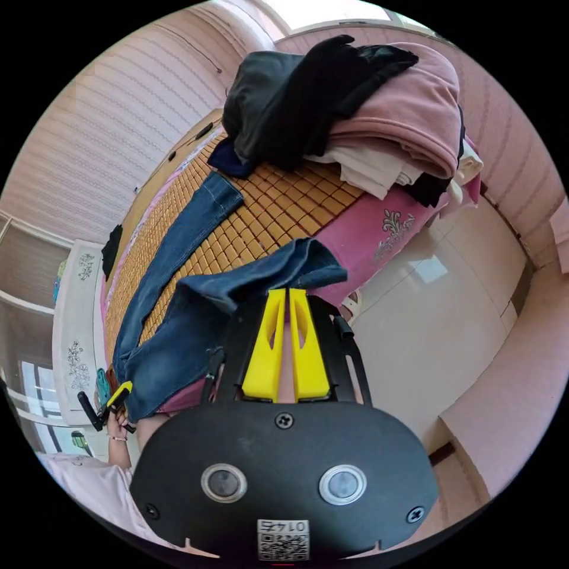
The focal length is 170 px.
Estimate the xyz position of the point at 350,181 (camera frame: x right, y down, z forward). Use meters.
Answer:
(0.115, -0.193, 0.248)

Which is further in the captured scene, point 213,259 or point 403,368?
point 403,368

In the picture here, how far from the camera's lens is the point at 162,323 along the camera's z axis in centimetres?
42.0

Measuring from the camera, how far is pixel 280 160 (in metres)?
0.28

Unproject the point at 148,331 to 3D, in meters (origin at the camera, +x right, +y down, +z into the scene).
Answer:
(-0.510, 0.153, 0.479)

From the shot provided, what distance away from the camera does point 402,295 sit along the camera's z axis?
69.4 cm

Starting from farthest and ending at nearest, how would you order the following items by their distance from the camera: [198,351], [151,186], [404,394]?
1. [151,186]
2. [404,394]
3. [198,351]

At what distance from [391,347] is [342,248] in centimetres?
66.1

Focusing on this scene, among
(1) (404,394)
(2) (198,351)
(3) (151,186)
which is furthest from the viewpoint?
(3) (151,186)

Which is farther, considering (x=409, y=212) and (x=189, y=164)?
(x=189, y=164)

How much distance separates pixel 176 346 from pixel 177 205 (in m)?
0.57

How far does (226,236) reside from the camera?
0.37 metres

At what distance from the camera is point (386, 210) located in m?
0.25

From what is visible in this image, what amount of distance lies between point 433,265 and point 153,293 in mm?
1241

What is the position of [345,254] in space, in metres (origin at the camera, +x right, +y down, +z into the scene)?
(0.103, -0.062, 0.276)

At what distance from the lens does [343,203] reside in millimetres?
262

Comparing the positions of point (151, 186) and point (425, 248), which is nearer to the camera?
point (425, 248)

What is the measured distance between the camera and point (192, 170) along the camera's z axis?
1.971 ft

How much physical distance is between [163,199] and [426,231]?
146.2 cm

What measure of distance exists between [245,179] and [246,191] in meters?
0.05

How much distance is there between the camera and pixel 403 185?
0.20 meters

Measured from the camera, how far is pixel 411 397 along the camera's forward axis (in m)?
0.56

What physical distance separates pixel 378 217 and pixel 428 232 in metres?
0.76
